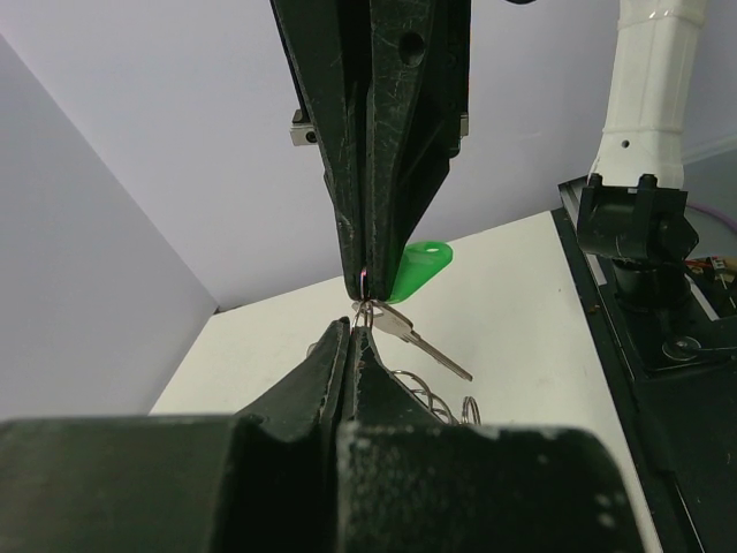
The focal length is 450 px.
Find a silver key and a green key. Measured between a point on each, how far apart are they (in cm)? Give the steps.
Silver key: pixel (389, 322), depth ≈ 15.7 cm
Green key: pixel (423, 258), depth ≈ 16.7 cm
Offset across the image ≈ 2.6 cm
Depth offset = 16.7 - 15.7 = 1.0 cm
Straight-line distance = √(offset across the image² + depth offset²) = √(2.6² + 1.0²) = 2.8 cm
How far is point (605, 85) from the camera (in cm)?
63.4
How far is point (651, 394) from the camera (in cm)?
40.4
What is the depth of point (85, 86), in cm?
75.3
